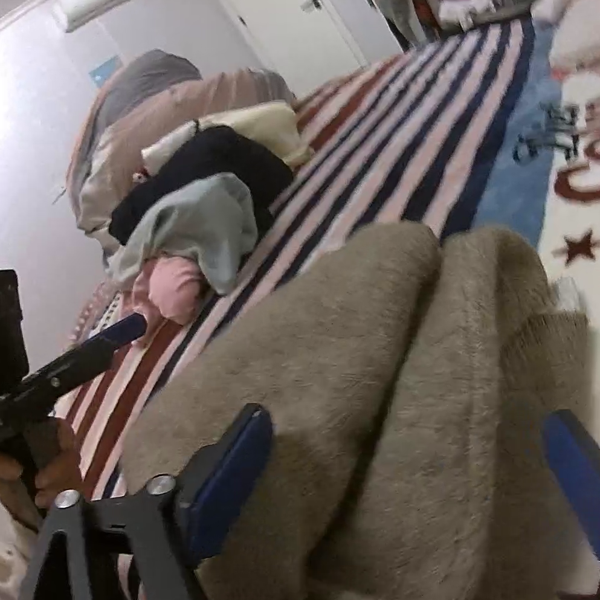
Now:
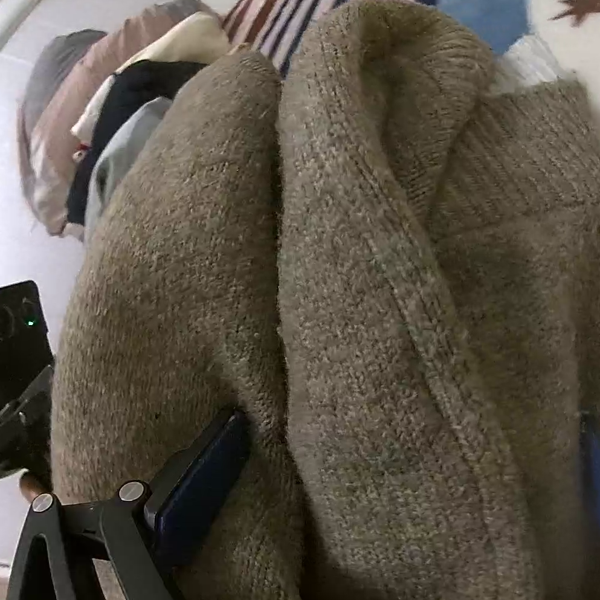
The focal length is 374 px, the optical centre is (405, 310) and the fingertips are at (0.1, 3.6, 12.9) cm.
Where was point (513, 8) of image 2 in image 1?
[532, 233]
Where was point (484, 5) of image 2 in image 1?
[513, 222]
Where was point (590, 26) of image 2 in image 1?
[576, 268]
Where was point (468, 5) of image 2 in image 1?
[501, 217]
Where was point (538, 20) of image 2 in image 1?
[544, 252]
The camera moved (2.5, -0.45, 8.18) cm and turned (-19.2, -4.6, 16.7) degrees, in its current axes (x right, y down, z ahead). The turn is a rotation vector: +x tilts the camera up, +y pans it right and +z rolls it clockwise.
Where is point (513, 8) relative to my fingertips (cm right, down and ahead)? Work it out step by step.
In image 1: (532, 233)
Lens distortion: too large to triangulate
Depth: about 15.8 cm
Right of the camera: about 6.4 cm
Down from the camera: about -17.7 cm
Offset = (right, down, depth) - fingertips = (6.4, -17.7, 15.8) - (0.1, 3.6, 12.9) = (6.3, -21.3, 2.9) cm
Between the fingers? no
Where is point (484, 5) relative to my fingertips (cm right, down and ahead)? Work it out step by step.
In image 1: (513, 222)
Lens distortion: too large to triangulate
Depth: about 17.2 cm
Right of the camera: about 5.0 cm
Down from the camera: about -19.1 cm
Offset = (right, down, depth) - fingertips = (5.0, -19.1, 17.2) - (0.1, 3.6, 12.9) = (4.9, -22.7, 4.3) cm
Between the fingers? no
